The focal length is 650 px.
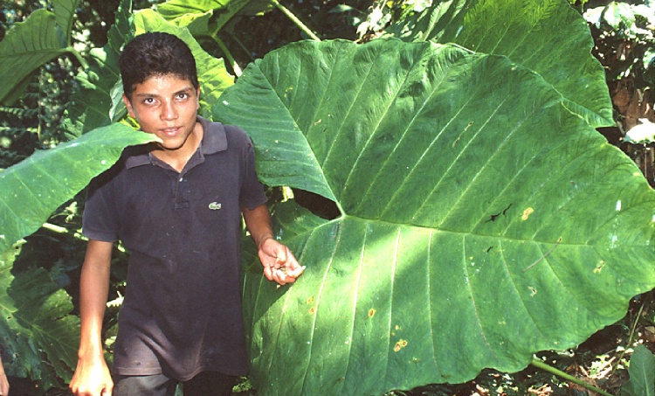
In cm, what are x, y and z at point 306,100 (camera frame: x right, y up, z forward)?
(-5, 24, 158)

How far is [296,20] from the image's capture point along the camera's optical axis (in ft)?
8.21

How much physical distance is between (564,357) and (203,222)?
56.3 inches

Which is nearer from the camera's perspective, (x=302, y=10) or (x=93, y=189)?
(x=93, y=189)

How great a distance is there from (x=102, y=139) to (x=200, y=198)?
13.5 inches

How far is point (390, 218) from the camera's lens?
1.37 meters

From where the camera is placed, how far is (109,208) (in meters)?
1.45

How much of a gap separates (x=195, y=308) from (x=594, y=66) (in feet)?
3.51

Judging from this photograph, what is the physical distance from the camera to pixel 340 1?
313 centimetres

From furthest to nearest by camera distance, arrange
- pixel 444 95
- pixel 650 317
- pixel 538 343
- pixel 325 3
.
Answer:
pixel 325 3, pixel 650 317, pixel 444 95, pixel 538 343

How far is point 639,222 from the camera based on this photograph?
1047mm

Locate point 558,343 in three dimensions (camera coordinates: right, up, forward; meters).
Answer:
(0.38, -0.24, 1.07)

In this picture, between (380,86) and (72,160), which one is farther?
(380,86)

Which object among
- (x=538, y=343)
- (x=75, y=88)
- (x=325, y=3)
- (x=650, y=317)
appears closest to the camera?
(x=538, y=343)

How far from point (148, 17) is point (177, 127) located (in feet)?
2.30

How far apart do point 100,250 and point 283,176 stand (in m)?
0.45

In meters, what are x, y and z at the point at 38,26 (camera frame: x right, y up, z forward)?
(-1.07, 0.64, 2.40)

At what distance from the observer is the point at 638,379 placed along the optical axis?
172cm

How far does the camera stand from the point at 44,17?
238 cm

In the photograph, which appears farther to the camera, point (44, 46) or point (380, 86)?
point (44, 46)

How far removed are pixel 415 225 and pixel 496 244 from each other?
20 centimetres

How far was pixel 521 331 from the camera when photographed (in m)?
1.11

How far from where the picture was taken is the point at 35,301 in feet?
6.68
